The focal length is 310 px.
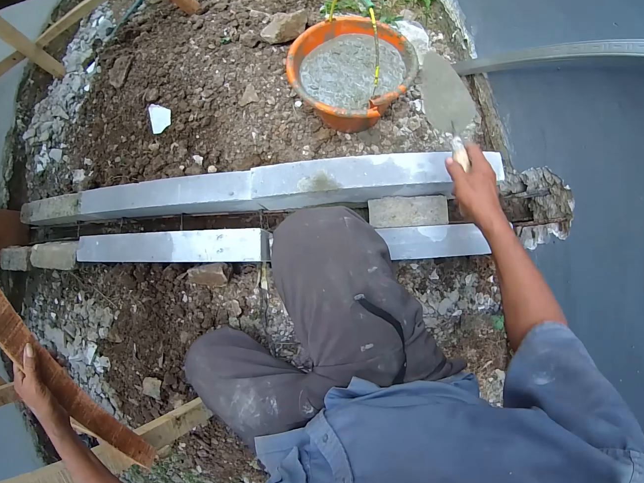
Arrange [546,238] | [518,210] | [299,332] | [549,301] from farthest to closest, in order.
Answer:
1. [518,210]
2. [546,238]
3. [299,332]
4. [549,301]

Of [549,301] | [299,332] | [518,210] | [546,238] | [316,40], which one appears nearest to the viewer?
[549,301]

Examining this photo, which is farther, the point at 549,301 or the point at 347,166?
the point at 347,166

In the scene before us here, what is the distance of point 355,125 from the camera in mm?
750

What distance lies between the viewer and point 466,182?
42.0cm

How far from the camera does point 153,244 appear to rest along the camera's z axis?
0.679 metres

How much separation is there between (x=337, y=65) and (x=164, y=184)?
0.529 meters

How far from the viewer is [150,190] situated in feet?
2.392

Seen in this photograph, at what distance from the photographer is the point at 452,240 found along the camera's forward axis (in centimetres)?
67.3

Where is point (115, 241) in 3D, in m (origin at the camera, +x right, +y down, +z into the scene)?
(-0.553, 0.000, 0.686)

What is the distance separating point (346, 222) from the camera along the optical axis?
1.564 feet

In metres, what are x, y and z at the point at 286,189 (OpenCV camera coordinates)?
(-0.081, -0.117, 0.677)

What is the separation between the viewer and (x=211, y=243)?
68.3 cm

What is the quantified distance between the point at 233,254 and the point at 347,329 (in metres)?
0.358

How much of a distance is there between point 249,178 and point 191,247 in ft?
0.697

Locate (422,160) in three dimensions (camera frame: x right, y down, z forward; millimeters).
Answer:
(226, -185, 652)

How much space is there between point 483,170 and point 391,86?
0.323 m

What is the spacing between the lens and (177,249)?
2.229ft

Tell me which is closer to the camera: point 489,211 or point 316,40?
point 489,211

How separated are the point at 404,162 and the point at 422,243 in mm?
187

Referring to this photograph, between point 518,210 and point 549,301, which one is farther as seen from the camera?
point 518,210

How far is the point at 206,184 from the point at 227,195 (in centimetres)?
6.9

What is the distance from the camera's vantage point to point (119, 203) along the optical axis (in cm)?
73.4
